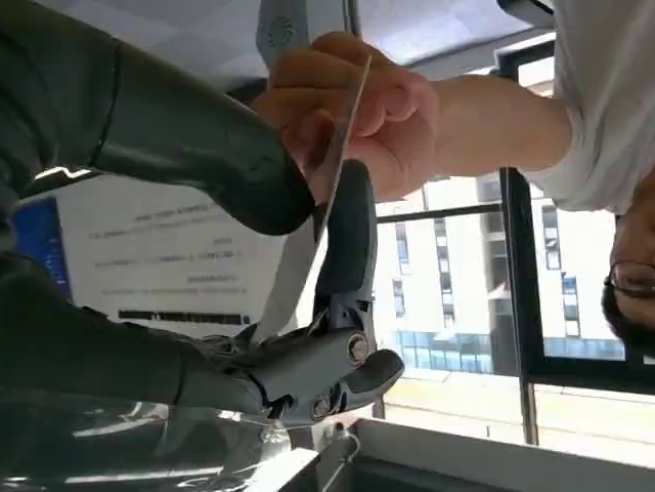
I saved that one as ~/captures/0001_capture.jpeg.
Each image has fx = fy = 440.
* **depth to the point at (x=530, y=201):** 3.20 metres.
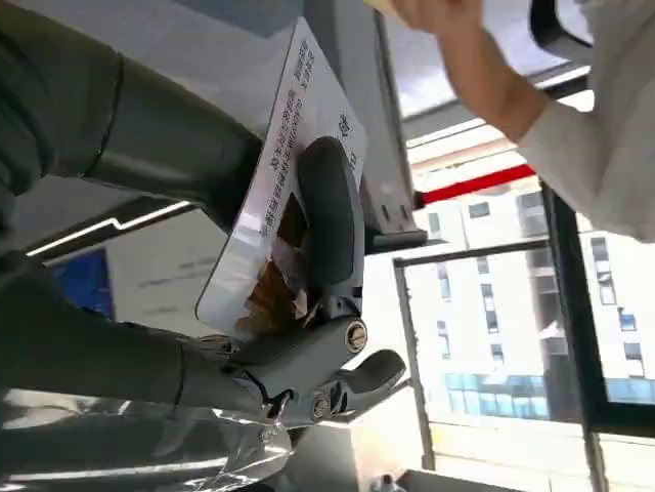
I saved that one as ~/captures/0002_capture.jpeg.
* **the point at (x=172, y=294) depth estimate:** 4.37 metres.
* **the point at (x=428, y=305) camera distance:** 3.97 metres.
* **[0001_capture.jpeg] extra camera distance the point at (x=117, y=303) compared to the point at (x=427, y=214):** 0.58 metres.
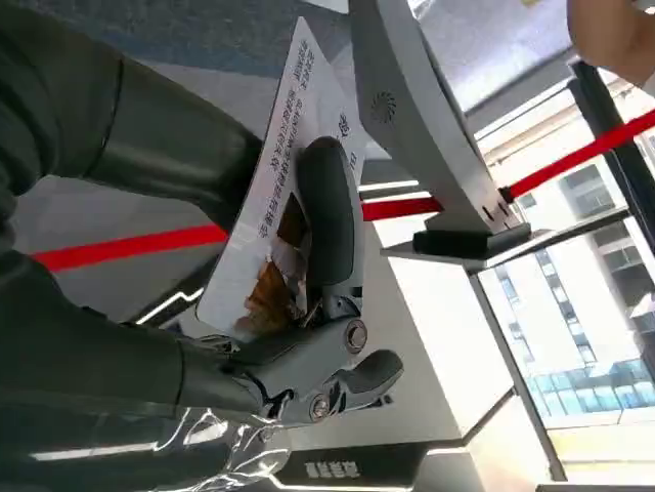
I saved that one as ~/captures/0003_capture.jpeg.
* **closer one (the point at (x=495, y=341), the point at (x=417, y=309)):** The point at (x=417, y=309).
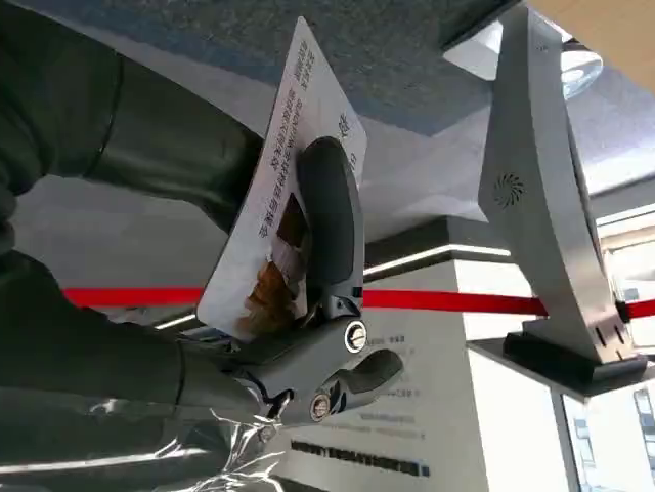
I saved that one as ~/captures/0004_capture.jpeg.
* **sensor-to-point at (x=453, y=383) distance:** 3.07 metres.
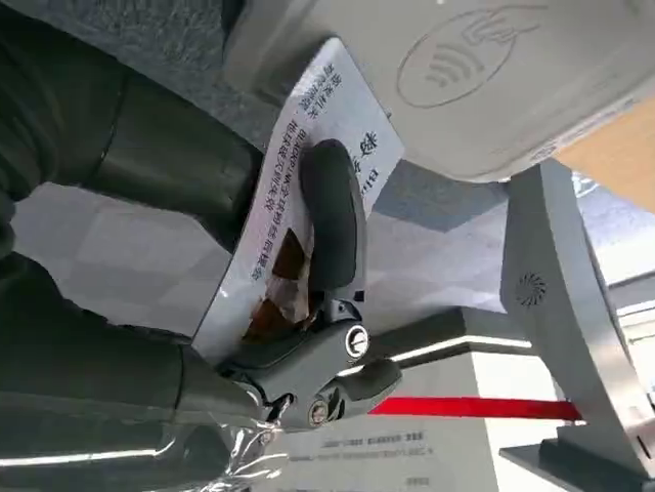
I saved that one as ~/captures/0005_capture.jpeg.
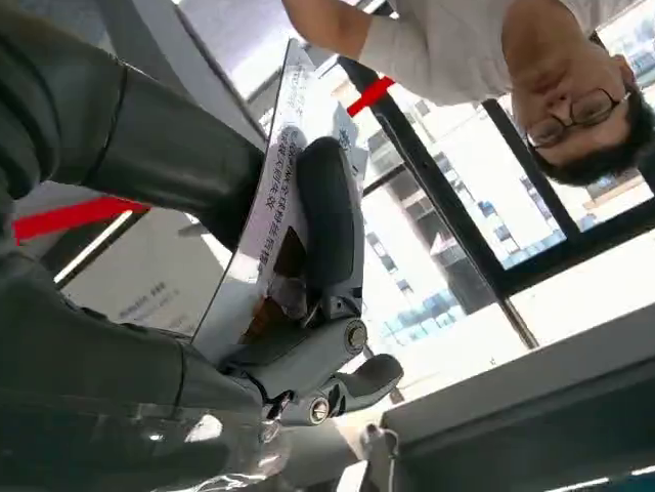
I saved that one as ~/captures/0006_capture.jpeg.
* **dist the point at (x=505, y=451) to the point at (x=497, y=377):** 0.56 metres.
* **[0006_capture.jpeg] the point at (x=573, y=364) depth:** 3.06 metres.
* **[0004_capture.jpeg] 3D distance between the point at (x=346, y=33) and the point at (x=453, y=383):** 2.51 metres.
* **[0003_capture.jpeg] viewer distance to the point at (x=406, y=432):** 3.24 metres.
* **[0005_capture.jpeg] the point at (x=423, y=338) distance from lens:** 3.50 metres.
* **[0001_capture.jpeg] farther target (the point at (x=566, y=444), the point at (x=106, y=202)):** The point at (x=106, y=202).
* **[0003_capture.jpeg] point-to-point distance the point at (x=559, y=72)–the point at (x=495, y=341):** 2.15 metres.
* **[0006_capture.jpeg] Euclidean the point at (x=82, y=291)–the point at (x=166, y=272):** 0.91 metres.
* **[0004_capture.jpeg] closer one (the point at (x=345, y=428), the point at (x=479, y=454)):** The point at (x=479, y=454).
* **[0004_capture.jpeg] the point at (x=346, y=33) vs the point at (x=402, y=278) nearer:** The point at (x=346, y=33).
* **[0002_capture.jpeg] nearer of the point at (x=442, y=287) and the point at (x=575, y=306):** The point at (x=575, y=306).
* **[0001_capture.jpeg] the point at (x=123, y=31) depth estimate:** 2.13 metres.
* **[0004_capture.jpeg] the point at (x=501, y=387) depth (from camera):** 3.12 metres.
